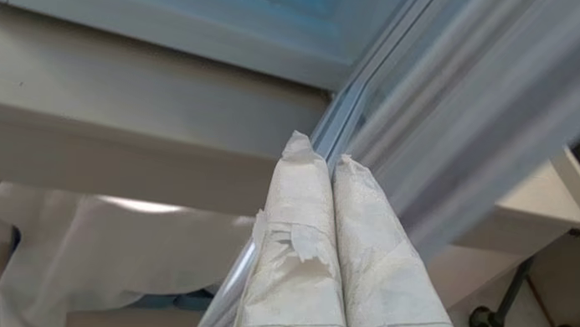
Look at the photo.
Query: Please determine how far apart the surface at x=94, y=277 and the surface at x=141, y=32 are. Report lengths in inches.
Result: ~16.6 inches
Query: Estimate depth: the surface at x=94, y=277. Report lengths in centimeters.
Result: ~76.6 centimeters
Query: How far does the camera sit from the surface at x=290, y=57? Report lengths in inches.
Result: ~21.9 inches
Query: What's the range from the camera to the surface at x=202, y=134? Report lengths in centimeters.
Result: ~47.8 centimeters
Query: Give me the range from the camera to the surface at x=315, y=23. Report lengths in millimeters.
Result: ~599 millimeters
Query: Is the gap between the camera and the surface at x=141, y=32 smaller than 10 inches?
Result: no
